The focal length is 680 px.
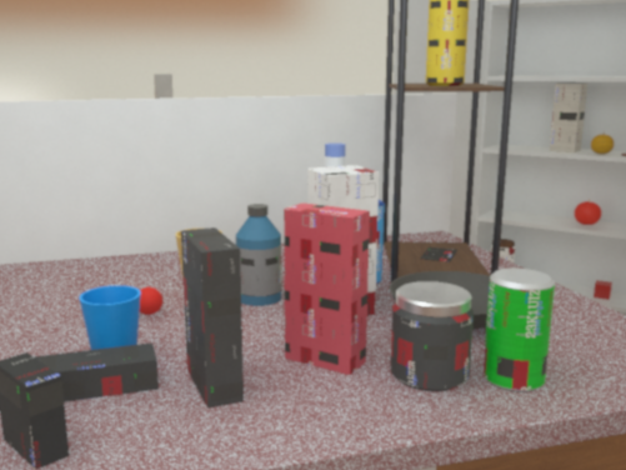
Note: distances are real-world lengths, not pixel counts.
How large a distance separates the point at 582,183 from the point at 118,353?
1.927 meters

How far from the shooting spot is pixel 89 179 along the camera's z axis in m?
1.205

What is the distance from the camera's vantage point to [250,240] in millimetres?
969

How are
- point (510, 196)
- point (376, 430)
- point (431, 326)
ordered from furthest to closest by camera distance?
1. point (510, 196)
2. point (431, 326)
3. point (376, 430)

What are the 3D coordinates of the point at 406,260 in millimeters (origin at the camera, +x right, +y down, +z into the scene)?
(166, 45, 1207)

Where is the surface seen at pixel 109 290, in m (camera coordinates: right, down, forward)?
(-0.245, 0.067, 0.805)

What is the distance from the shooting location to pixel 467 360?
2.434 ft

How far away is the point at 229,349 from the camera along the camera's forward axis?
688 mm

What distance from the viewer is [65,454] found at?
60.2 centimetres

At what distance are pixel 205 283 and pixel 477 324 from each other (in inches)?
15.06

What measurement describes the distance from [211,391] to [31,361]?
0.179 metres

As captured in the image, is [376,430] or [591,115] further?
[591,115]

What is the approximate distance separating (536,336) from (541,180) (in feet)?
5.742

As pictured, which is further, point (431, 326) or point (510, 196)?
point (510, 196)

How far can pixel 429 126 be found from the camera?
138.4cm

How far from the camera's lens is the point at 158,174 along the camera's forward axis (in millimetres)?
1241

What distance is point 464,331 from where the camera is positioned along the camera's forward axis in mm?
724

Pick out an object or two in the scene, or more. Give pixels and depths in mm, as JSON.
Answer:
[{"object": "cup", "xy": [111, 318], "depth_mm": 750}, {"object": "box", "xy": [76, 373], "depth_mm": 700}, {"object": "bottle", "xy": [259, 258], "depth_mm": 974}]
